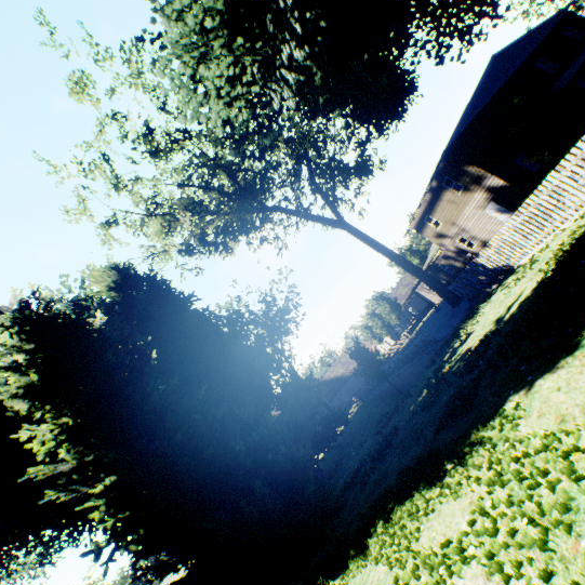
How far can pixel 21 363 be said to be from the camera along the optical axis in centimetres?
1448

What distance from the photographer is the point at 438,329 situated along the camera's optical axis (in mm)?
21078

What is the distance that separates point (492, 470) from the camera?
4.13 metres

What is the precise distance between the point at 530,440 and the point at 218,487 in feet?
34.7

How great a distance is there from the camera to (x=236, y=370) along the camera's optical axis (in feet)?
86.6

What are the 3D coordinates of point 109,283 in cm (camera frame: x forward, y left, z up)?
(2912, 1513, 63)

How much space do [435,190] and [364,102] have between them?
1167 centimetres

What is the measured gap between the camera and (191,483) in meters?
10.5

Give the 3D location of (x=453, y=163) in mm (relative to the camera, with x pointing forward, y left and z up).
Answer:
(25946, -12068, 9552)

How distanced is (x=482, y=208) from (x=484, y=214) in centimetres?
64

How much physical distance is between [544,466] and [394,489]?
4577 millimetres

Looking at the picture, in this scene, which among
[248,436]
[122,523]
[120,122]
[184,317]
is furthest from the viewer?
[184,317]

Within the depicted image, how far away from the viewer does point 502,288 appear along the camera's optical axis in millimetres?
12016

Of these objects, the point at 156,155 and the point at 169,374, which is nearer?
the point at 156,155

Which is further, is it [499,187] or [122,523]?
[499,187]

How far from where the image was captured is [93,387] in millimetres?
11455

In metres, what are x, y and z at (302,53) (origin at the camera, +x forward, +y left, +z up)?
(12.47, -0.36, 8.37)

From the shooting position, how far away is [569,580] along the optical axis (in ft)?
7.69

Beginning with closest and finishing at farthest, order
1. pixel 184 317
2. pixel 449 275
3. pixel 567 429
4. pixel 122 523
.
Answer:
pixel 567 429 < pixel 122 523 < pixel 184 317 < pixel 449 275

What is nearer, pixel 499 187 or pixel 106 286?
pixel 499 187

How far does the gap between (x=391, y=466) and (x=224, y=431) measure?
702cm

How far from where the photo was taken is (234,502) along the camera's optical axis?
12684 mm

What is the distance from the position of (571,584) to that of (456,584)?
1.47 meters
